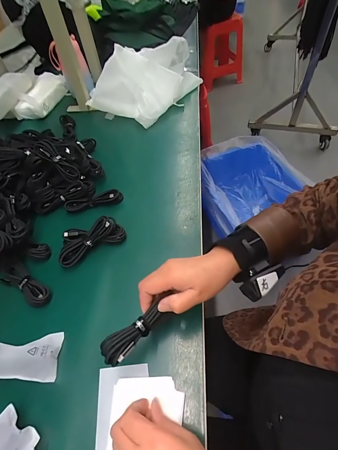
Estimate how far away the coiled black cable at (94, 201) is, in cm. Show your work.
Opposite edges: (66, 210), (122, 195)
Physical size ~ 12.1 cm
Size in the image = sqrt((122 - 66)**2 + (210 - 195)**2) = 58 px
Focal length ~ 250 px
Distance from the camera = focal length * physical size / size in the image = 250 * 12.1 / 58 = 52.2 cm
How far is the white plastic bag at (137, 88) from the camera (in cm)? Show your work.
Opposite edges: (96, 83), (202, 82)
Physical size ~ 29.6 cm
Size in the image = sqrt((202 - 96)**2 + (83 - 82)**2) = 106 px
Distance from the camera = focal length * physical size / size in the image = 250 * 29.6 / 106 = 69.8 cm
